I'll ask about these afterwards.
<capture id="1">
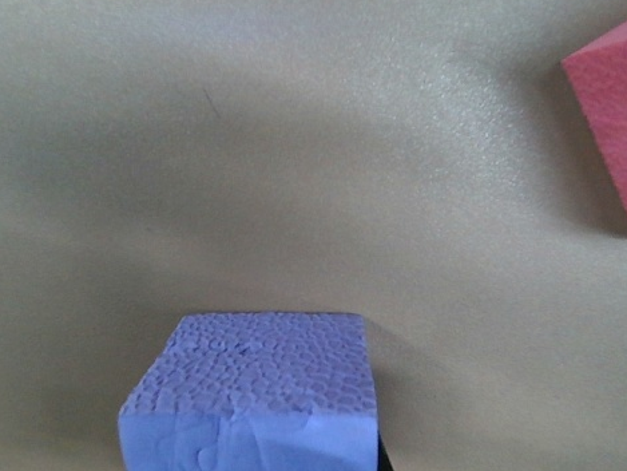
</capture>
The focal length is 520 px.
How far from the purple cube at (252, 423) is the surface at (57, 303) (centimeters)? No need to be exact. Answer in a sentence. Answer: The vector from the surface at (57, 303) to the purple cube at (252, 423) has a length of 10 cm.
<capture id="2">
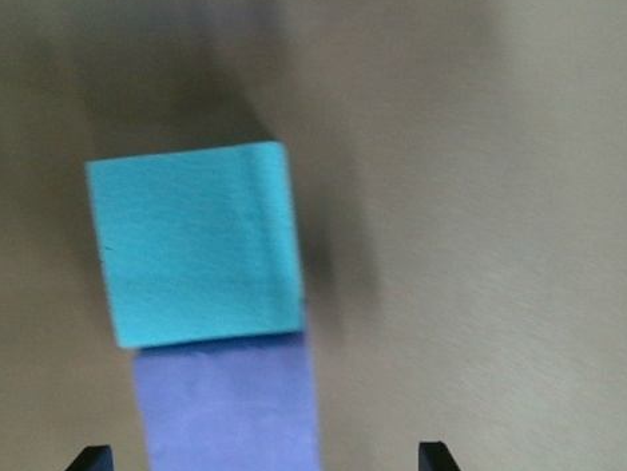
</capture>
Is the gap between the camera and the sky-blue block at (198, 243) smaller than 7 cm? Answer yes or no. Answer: No.
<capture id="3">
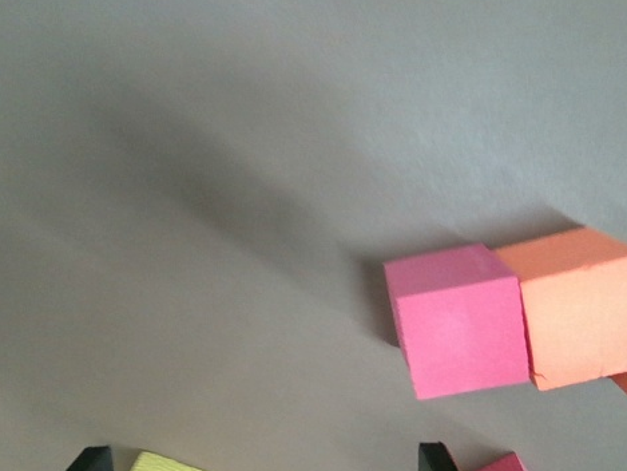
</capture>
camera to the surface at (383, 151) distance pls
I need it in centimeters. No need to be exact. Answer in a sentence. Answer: The surface at (383, 151) sits 29 cm from the camera.
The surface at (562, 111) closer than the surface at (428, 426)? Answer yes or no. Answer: Yes.
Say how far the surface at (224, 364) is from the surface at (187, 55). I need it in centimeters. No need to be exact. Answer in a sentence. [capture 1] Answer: The 3D distance between the surface at (224, 364) and the surface at (187, 55) comes to 9 cm.
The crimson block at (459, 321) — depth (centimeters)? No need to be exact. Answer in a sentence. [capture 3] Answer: Looking through the camera, the crimson block at (459, 321) is about 26 cm away.
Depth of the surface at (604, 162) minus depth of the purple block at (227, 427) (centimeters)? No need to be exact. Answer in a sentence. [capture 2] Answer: The front-to-back separation from the purple block at (227, 427) back to the surface at (604, 162) is 4 cm.
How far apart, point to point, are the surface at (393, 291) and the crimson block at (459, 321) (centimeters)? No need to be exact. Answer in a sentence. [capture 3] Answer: The crimson block at (459, 321) lies at a distance from the surface at (393, 291) of about 4 cm.
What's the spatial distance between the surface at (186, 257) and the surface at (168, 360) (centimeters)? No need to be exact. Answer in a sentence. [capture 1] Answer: The actual distance between the surface at (186, 257) and the surface at (168, 360) is close to 4 cm.
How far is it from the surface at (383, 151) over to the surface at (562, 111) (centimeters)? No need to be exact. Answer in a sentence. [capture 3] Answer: The estimated distance from the surface at (562, 111) to the surface at (383, 151) is 10 cm.
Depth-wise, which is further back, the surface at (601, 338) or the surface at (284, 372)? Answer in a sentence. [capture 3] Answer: Of the pair the surface at (601, 338) and the surface at (284, 372), the one farther out is the surface at (284, 372).
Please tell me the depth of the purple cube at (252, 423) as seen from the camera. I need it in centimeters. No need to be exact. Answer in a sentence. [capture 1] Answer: The camera depth at the purple cube at (252, 423) is 11 cm.
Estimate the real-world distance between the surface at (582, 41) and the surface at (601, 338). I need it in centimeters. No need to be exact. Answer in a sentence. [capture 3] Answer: Going straight from the surface at (582, 41) to the surface at (601, 338) covers 15 cm.
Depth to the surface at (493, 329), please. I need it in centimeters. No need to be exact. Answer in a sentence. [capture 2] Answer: The surface at (493, 329) sits 22 cm from the camera.
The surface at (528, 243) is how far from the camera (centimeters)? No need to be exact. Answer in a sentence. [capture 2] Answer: The picture puts the surface at (528, 243) at a depth of 22 cm.
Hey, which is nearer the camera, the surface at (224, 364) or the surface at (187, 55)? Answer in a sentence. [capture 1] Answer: Between the surface at (224, 364) and the surface at (187, 55), the one closer to the camera is the surface at (224, 364).
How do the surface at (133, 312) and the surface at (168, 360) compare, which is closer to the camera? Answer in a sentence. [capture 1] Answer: In the depth comparison of the surface at (133, 312) and the surface at (168, 360), the closer one is the surface at (168, 360).
